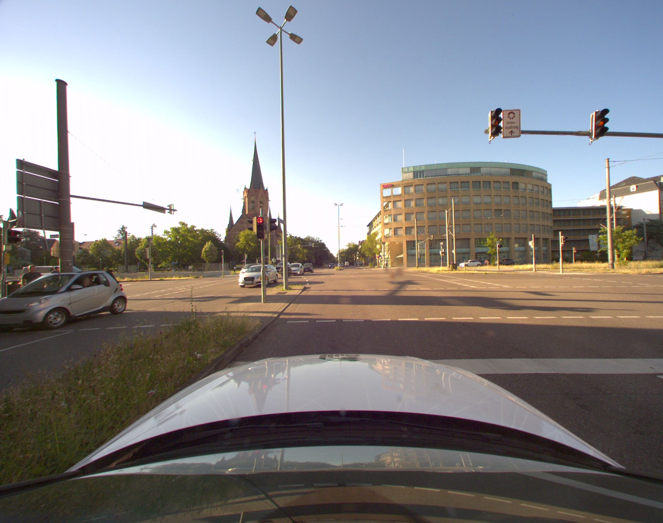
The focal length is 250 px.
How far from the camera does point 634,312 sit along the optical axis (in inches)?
265

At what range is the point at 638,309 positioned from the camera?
713 cm

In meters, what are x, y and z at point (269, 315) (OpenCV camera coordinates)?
(-1.87, 1.55, 7.02)

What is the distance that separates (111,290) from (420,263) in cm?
6222

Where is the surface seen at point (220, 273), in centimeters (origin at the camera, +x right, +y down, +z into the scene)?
(-1674, 195, 3582)

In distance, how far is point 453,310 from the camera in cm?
716

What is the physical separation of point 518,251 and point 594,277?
185ft

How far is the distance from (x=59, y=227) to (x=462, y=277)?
25108 millimetres

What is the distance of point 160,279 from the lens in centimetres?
2674

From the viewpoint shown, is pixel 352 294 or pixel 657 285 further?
pixel 657 285

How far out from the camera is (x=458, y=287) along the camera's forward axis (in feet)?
42.0

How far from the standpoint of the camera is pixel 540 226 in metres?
65.9

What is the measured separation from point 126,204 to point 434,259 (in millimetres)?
60257

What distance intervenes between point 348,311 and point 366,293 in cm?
410

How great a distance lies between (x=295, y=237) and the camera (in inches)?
3043

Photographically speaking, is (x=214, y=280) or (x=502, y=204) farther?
(x=502, y=204)

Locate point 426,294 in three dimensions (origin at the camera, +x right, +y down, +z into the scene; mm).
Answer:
(3792, 1447, 10453)

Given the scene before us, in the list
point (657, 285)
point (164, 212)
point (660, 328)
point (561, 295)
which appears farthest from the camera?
point (164, 212)

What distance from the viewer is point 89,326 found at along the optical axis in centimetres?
688

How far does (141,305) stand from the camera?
10.6 m

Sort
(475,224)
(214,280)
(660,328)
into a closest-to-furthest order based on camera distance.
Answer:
1. (660,328)
2. (214,280)
3. (475,224)

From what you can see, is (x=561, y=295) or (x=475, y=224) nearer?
(x=561, y=295)

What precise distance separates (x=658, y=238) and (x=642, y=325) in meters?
110
